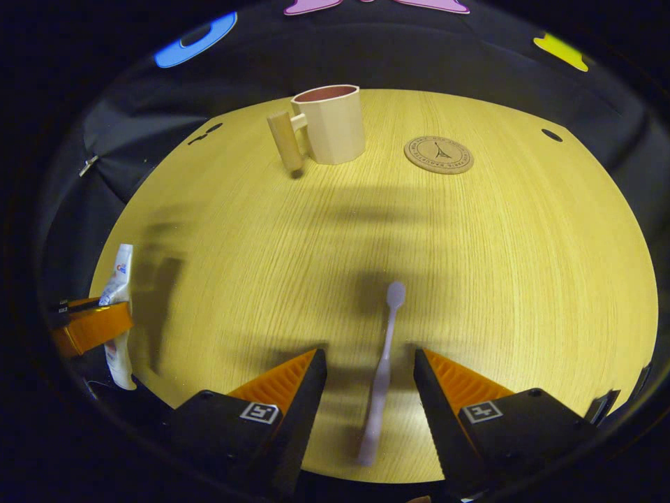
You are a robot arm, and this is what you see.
Tell me the distance from the camera to the point at (278, 398). (in cm) Return JSON. Answer: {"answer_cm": 8.2}
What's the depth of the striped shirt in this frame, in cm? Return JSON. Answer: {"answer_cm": null}
The point at (495, 177) — depth, in cm? Return JSON. Answer: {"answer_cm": 21.8}
